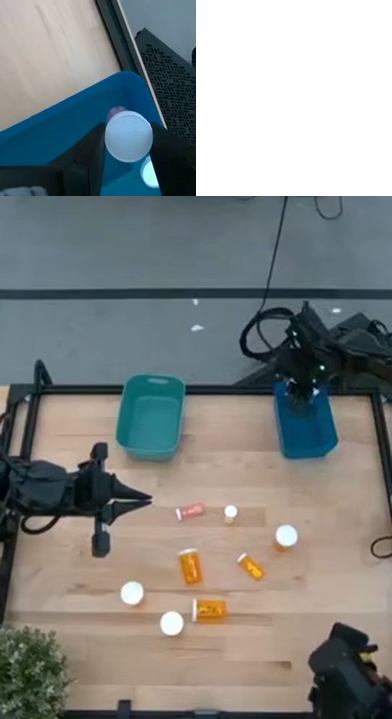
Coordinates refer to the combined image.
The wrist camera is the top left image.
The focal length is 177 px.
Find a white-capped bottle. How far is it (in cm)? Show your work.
Position in the image: (129, 136)
Edges: (128, 110), (128, 162)
Apparent span = 162 − 110 = 52 px
True span ≈ 2.7 cm
Distance = focal length × true span / apparent span = 177 × 2.7 / 52 = 9.2 cm
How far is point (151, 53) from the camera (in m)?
0.510
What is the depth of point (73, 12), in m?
0.204
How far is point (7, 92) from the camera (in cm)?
19.2
